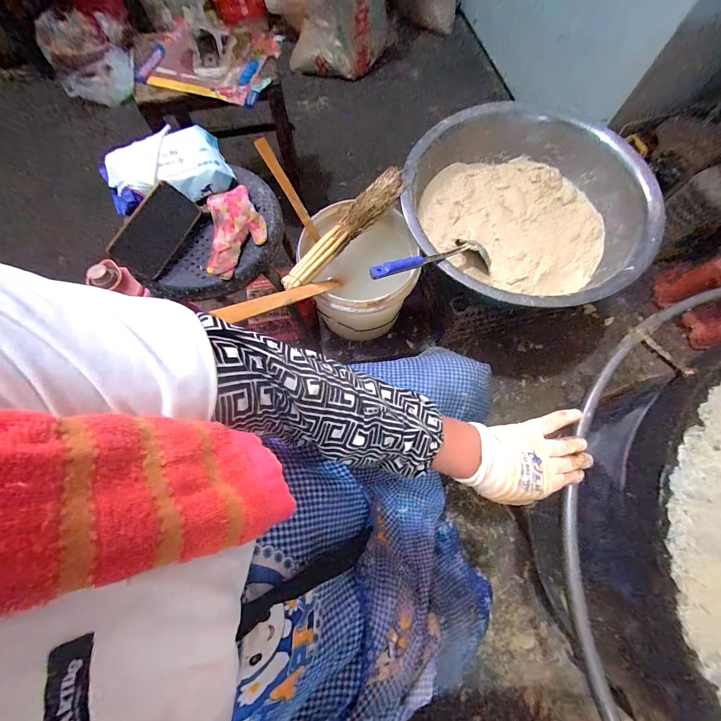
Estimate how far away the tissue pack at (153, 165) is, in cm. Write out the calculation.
Opposite edges: (111, 194), (219, 146)
Physical size parallel to the image plane ≈ 21.4 cm
Apparent size = √((219 − 111)² + (194 − 146)²) = 118 px
Focal length ≈ 320 px
Depth = focal length × physical size ÷ apparent size = 320 × 21.4 ÷ 118 = 58.0 cm
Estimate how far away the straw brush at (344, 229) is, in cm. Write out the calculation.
Opposite edges: (283, 285), (402, 176)
Physical size parallel to the image plane ≈ 32.3 cm
Apparent size = √((402 − 283)² + (285 − 176)²) = 161 px
Depth = focal length × physical size ÷ apparent size = 320 × 32.3 ÷ 161 = 64.2 cm
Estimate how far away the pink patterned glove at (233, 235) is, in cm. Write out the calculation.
Opposite edges: (230, 189), (230, 278)
Physical size parallel to the image plane ≈ 16.0 cm
Apparent size = 278 − 189 = 89 px
Depth = focal length × physical size ÷ apparent size = 320 × 16.0 ÷ 89 = 57.5 cm
